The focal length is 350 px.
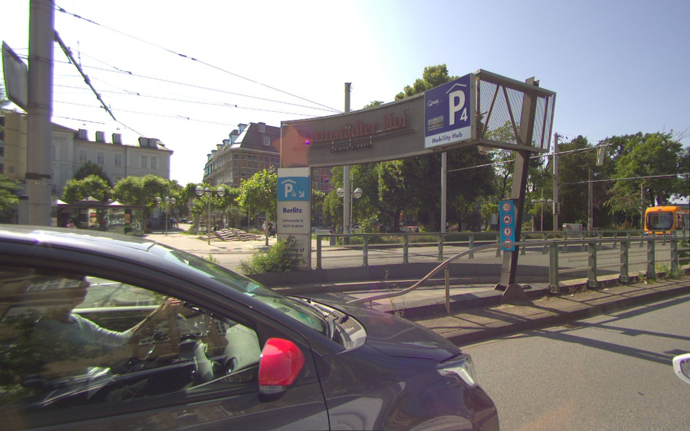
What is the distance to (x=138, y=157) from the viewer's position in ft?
205

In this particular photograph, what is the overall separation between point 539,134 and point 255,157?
71480mm

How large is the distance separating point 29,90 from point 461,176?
29.6 m

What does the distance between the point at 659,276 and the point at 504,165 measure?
54.2 meters

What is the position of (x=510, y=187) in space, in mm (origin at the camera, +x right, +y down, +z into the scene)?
(3130, -567, 6800)

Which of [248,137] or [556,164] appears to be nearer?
[556,164]

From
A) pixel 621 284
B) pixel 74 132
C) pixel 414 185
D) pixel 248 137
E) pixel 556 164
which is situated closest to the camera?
pixel 621 284

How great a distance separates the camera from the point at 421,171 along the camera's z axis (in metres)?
29.7

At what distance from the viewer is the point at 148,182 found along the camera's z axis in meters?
43.3

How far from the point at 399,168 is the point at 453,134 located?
2405cm

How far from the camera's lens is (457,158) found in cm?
2903

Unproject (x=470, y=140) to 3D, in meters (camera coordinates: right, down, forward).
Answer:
(2.17, -1.32, 6.25)

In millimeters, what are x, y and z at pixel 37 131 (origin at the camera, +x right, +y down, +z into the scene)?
(-5564, -1487, 6339)

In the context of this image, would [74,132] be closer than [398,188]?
No

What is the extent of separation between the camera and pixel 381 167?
105 feet

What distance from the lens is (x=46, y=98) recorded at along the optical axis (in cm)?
644

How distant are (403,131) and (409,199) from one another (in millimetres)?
29346

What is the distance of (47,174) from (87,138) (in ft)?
213

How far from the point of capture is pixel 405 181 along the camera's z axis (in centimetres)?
2982

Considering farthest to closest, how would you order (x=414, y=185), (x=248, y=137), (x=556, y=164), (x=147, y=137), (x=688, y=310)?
(x=248, y=137) → (x=147, y=137) → (x=556, y=164) → (x=414, y=185) → (x=688, y=310)

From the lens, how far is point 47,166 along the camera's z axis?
6.58m

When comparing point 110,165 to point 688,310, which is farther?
point 110,165

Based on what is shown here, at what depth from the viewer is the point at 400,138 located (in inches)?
296
